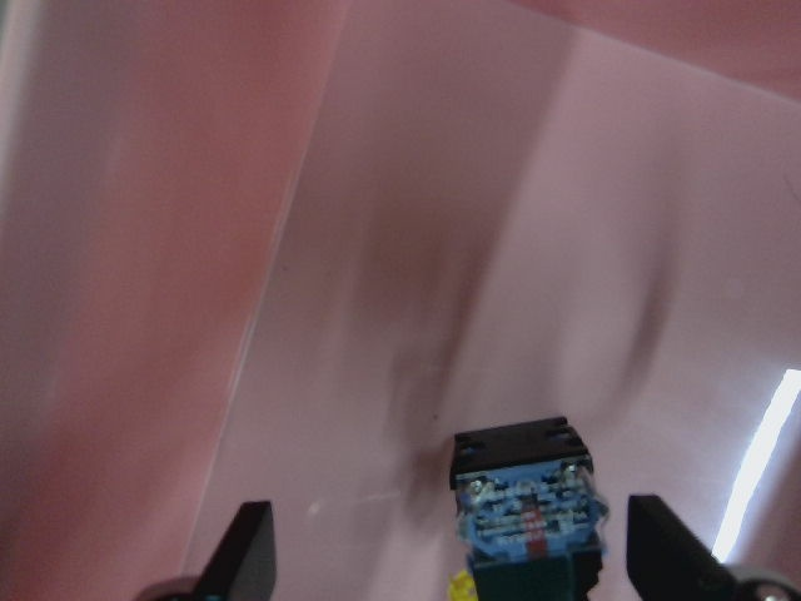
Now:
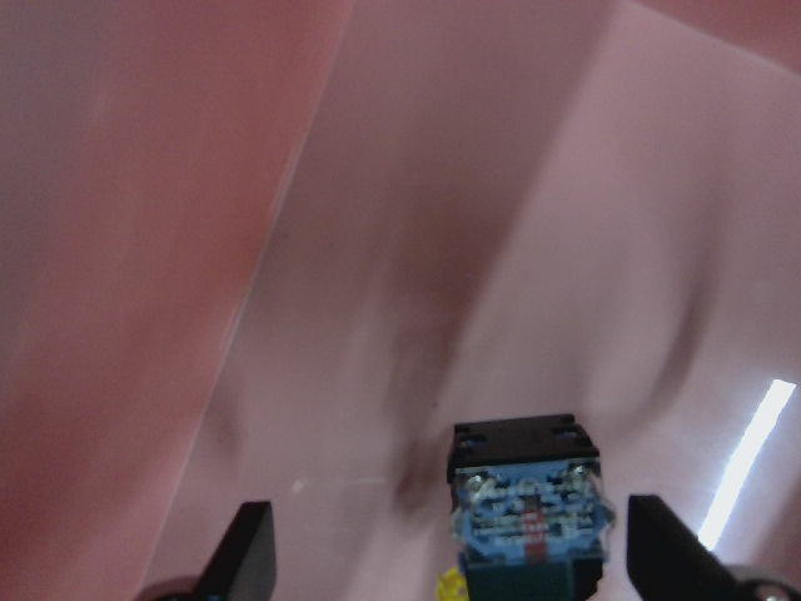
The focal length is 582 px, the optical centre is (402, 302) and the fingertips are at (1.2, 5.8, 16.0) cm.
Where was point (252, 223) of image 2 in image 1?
[254, 253]
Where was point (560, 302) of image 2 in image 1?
[544, 311]
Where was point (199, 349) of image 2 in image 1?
[212, 377]
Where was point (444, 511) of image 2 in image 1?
[451, 517]
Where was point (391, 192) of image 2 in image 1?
[382, 218]
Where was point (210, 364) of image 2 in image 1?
[224, 390]
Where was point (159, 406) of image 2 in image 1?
[179, 431]
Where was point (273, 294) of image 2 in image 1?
[277, 324]
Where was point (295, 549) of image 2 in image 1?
[315, 566]
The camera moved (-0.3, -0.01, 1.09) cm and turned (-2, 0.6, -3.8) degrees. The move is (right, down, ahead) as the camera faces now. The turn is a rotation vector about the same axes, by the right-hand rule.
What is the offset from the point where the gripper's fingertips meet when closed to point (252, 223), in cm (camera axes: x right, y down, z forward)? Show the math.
Same point in image 1: (254, 253)
Lens distortion: small
Corrected for the turn = (254, 253) rotated by (2, -0.6, 3.8) degrees = (251, 222)
Shift in x = 251 - 252 = -1 px, too small to triangulate
Depth by eye ≈ 14.7 cm
Right of the camera = (x - centre x) × depth / focal length = (252 - 402) × 14.7 / 582 = -3.8 cm
Down from the camera = (y - centre y) × depth / focal length = (223 - 302) × 14.7 / 582 = -2.0 cm
Offset = (right, down, depth) - fingertips = (-3.8, -2.0, 14.7) - (1.2, 5.8, 16.0) = (-5.0, -7.8, -1.3) cm
Would the fingertips close on that exact spot? no
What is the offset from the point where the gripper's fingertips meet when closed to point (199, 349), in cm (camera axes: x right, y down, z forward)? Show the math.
Same point in image 1: (212, 377)
Lens distortion: small
Corrected for the turn = (212, 377) rotated by (2, -0.6, 3.8) degrees = (202, 344)
Shift in y = 344 - 349 = -5 px, too small to triangulate
Depth by eye ≈ 15.1 cm
Right of the camera = (x - centre x) × depth / focal length = (199 - 402) × 15.1 / 582 = -5.3 cm
Down from the camera = (y - centre y) × depth / focal length = (349 - 302) × 15.1 / 582 = 1.2 cm
Offset = (right, down, depth) - fingertips = (-5.3, 1.2, 15.1) - (1.2, 5.8, 16.0) = (-6.5, -4.6, -0.9) cm
Would the fingertips close on that exact spot? no
